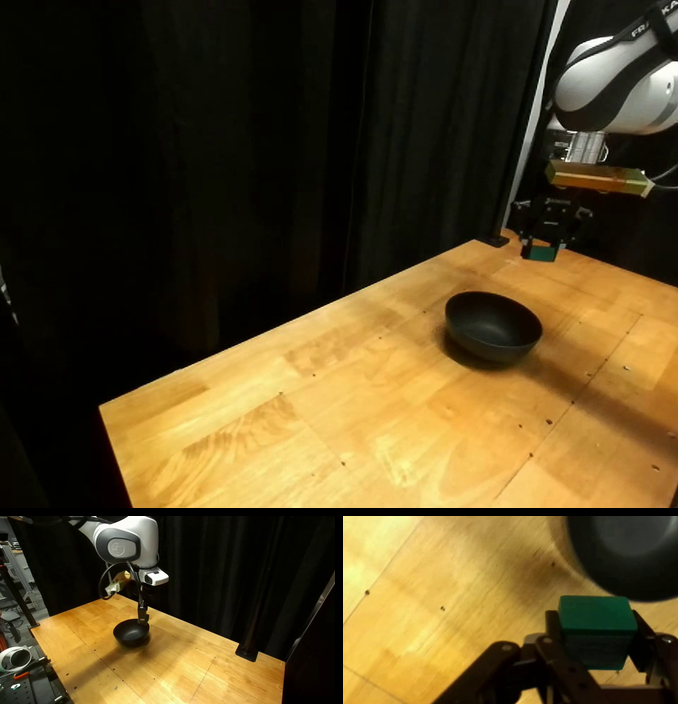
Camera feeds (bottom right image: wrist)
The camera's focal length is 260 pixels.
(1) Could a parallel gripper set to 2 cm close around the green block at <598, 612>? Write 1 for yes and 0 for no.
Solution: 0
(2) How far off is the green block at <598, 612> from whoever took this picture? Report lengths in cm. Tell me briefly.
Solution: Depth: 14.9 cm.
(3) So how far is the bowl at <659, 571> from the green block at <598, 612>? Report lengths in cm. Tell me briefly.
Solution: It comes to 22.9 cm.
